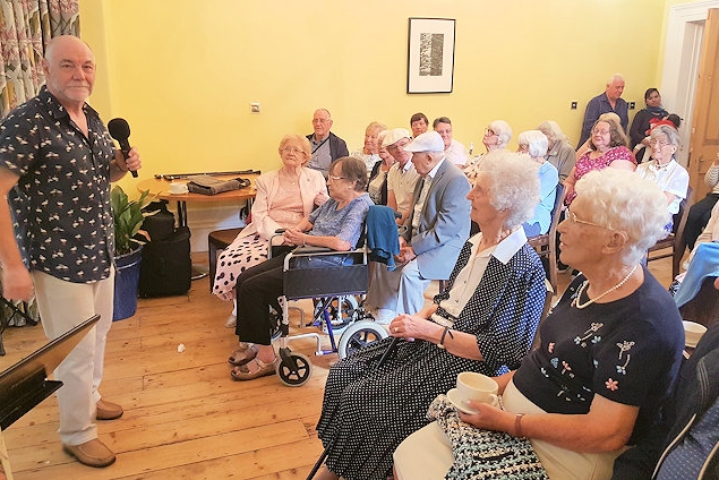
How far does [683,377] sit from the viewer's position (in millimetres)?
1283

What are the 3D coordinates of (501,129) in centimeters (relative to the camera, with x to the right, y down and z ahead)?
(120, -93, 485)

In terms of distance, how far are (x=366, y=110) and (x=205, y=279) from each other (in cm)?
231

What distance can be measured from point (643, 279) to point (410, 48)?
15.6 ft

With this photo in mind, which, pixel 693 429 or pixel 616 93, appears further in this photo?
pixel 616 93

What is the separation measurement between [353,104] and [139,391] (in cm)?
360

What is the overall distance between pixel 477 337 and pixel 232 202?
13.1ft

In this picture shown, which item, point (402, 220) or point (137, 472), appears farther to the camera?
point (402, 220)

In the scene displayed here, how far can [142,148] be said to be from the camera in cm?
504

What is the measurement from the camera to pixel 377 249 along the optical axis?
114 inches

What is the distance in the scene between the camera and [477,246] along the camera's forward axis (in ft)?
6.56

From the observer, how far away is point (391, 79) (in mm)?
5678

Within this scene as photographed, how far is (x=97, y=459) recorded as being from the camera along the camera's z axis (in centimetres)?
228

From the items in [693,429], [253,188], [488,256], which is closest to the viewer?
[693,429]

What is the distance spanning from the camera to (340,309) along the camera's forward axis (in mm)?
3147

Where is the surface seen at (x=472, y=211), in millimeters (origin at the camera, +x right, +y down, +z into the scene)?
(386, -98, 1959)

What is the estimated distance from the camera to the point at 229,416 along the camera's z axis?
8.72ft

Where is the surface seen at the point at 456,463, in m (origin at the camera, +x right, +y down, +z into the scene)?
(0.24, 0.55, 1.40)

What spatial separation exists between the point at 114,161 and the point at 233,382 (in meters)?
1.28

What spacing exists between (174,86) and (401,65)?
2.17 metres

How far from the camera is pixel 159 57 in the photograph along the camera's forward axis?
4919mm

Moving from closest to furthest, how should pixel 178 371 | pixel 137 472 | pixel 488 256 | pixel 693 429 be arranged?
1. pixel 693 429
2. pixel 488 256
3. pixel 137 472
4. pixel 178 371

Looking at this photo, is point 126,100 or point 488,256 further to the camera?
point 126,100
